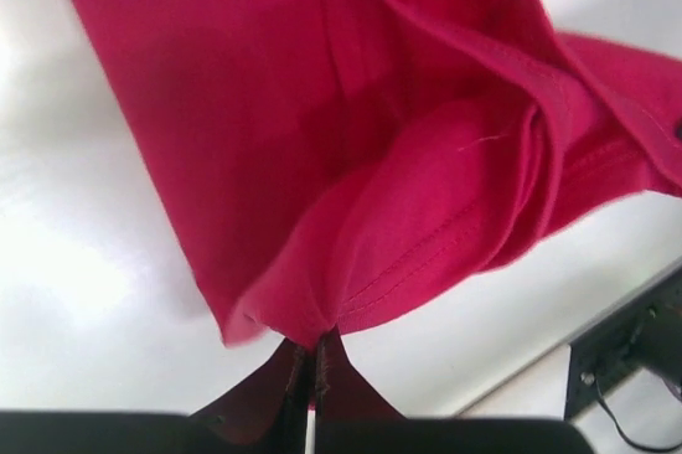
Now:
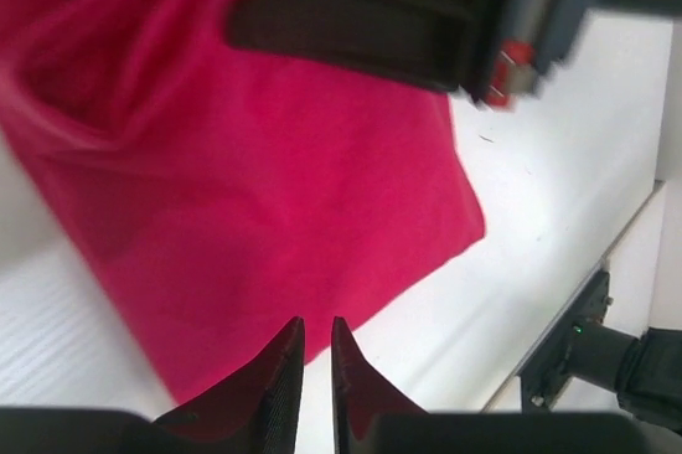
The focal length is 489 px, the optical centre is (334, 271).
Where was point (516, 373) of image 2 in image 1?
[568, 343]
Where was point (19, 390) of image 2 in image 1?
[37, 186]
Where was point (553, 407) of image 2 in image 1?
[607, 395]
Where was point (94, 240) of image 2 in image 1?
[118, 53]
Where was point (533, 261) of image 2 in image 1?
[611, 222]
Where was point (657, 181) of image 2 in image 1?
out of view
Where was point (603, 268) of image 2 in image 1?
out of view
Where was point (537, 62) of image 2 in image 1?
moved
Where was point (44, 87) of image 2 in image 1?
out of view
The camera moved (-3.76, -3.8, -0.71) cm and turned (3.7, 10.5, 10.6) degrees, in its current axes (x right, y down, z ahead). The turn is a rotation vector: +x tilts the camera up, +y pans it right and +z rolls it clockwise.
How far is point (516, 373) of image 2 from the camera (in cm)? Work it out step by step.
Match in image 1: (568, 343)
Lens distortion: small
With the camera's turn undone = (568, 343) rotated by (-3.7, -10.5, -10.6) degrees = (479, 336)
Parallax in x = 479 - 516 = -37 px
Pixels from centre = 479 - 334 = 145 px
Depth = (focal length * move right - pixels from centre * move ahead) / parallax = (489 * (-3.76) - 145 * (-0.71)) / (-37) = (-1838.64 - (-102.95)) / (-37) = -1735.69 / (-37) = 46.9 cm
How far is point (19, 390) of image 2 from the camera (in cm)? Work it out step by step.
Match in image 1: (37, 186)
Lens distortion: small
With the camera's turn undone = (37, 186) rotated by (-3.7, -10.5, -10.6) degrees = (-110, 281)
Parallax in x = -110 - 19 = -129 px
Pixels from centre = -110 - 334 = -444 px
Depth = (focal length * move right - pixels from centre * move ahead) / parallax = (489 * (-3.76) - (-444) * (-0.71)) / (-129) = (-1838.64 - 315.24) / (-129) = -2153.88 / (-129) = 16.7 cm
